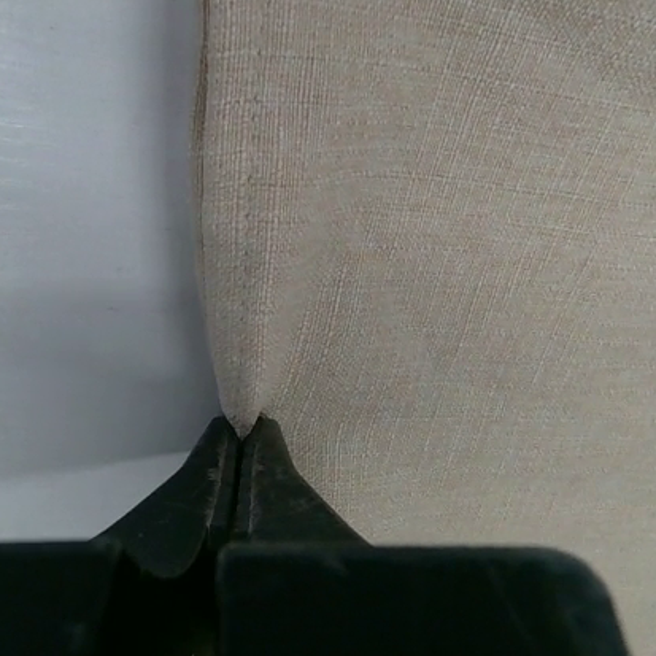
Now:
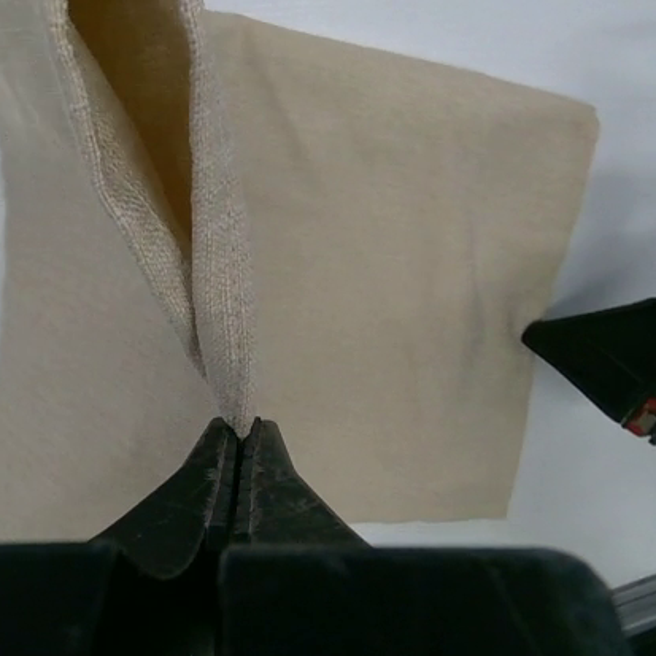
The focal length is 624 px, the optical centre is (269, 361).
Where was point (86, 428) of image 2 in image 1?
hidden
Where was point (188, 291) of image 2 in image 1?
moved
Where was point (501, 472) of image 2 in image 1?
out of view
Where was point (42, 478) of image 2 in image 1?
hidden
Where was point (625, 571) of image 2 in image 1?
out of view
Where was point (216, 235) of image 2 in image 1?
moved
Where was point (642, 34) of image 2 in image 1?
out of view
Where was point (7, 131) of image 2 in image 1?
out of view
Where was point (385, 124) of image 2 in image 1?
out of view
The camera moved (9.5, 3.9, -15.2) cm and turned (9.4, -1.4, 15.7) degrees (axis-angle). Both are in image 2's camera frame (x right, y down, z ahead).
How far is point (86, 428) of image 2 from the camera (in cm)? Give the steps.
Same point in image 1: hidden, so can't triangulate
Depth by eye ≈ 30.1 cm
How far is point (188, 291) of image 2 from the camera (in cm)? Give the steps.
Same point in image 1: it moved, so can't triangulate
Depth by eye ≈ 13.6 cm
